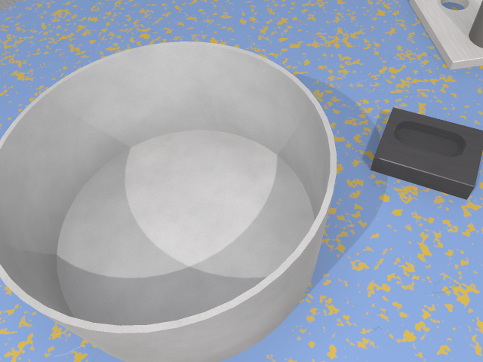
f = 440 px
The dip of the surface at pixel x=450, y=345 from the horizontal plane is 0°.
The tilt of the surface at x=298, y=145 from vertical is 2°.
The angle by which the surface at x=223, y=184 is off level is 0°.
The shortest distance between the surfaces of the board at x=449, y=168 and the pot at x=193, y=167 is 46mm.
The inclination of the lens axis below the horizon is 55°.
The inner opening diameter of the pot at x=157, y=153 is 178mm.
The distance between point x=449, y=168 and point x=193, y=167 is 175mm.
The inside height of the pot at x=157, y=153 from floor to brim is 79mm.
